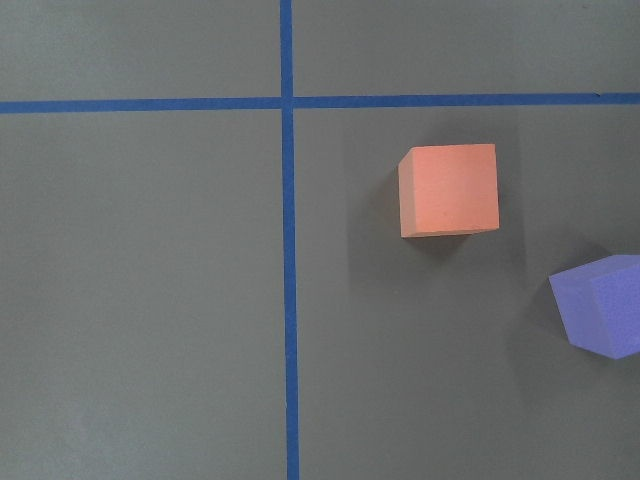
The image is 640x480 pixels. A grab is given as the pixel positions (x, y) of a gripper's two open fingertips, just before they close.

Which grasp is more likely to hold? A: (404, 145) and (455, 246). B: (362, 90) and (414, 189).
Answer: A

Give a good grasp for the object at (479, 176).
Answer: [[437, 138], [448, 247]]

